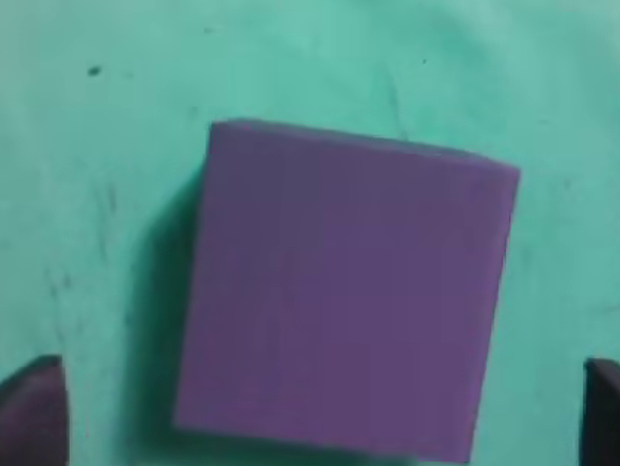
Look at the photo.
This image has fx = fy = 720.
**is pixel (386, 182) nearer to camera compared to pixel (88, 292)
[A] No [B] Yes**
[B] Yes

**is pixel (76, 423) nearer to camera compared to pixel (357, 432)
[A] Yes [B] No**
[B] No

**is pixel (412, 383) nearer to camera compared to pixel (163, 184)
[A] No [B] Yes**
[B] Yes

**what depth is pixel (348, 133) at
[A] 170 mm [B] 240 mm**
[A] 170 mm

